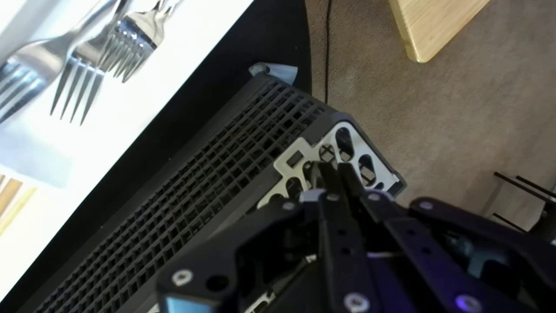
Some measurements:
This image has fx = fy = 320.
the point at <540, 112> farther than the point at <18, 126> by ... 6.8 ft
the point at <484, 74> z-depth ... 5.9 ft
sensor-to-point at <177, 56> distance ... 0.8 ft
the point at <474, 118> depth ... 6.4 ft
